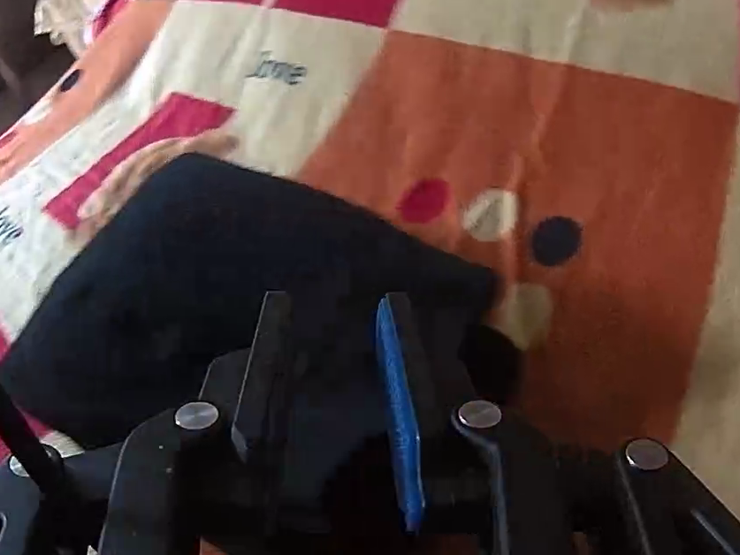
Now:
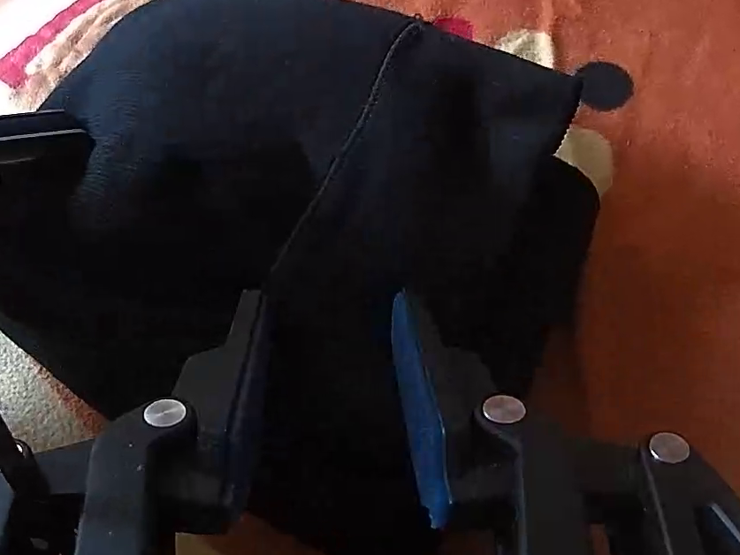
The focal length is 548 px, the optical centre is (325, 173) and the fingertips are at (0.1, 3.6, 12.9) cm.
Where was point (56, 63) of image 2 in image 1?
[105, 209]
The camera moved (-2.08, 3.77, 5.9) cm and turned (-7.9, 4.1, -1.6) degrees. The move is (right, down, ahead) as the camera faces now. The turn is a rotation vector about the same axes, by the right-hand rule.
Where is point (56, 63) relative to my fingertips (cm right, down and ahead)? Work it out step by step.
Same point in image 1: (105, 209)
Lens distortion: too large to triangulate
Estimated depth ≈ 29.4 cm
Right of the camera ≈ -16.1 cm
Down from the camera ≈ -6.6 cm
From the fingertips = (right, down, depth) − fingertips = (-16.1, -6.6, 29.4) − (0.1, 3.6, 12.9) = (-16.2, -10.2, 16.5) cm
Between the fingers? no
